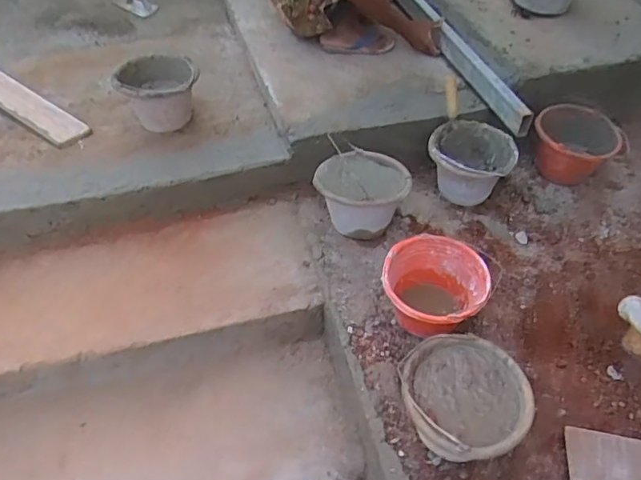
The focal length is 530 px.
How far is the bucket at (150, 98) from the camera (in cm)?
175.1
